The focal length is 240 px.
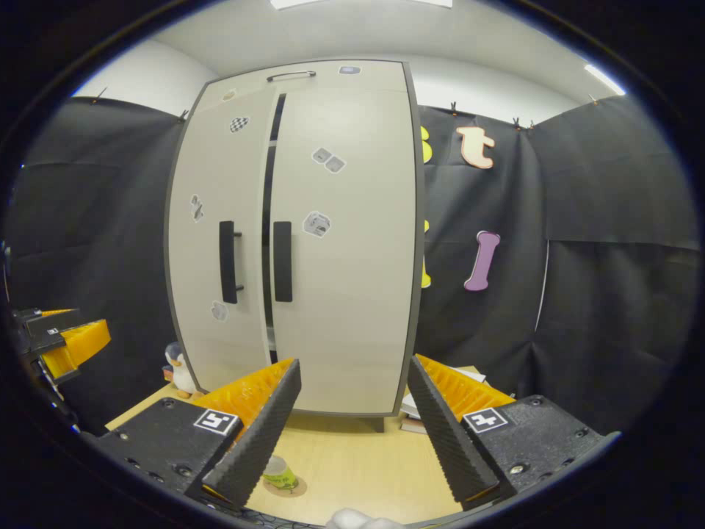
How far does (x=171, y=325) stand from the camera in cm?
85.0

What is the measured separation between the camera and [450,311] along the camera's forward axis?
0.955 metres

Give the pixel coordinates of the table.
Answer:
(363, 463)

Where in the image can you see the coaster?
(299, 487)

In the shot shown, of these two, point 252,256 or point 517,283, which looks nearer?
point 252,256

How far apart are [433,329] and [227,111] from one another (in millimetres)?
1133

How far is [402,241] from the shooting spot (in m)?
0.380

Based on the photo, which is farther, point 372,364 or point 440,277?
point 440,277

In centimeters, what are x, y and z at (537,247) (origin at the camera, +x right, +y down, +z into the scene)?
(92.1, -10.1, 90.5)

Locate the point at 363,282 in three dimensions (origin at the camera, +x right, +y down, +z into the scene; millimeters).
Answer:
(19, 34, 387)

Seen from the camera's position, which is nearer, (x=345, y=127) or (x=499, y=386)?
(x=345, y=127)

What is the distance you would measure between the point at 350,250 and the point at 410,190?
0.153 m

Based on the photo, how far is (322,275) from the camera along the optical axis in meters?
0.383

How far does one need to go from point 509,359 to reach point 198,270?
4.593 feet

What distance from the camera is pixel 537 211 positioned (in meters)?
0.889

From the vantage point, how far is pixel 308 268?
0.381 meters

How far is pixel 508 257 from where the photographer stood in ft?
3.024

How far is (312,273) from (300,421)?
0.529 m

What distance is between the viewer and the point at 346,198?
36.8 cm
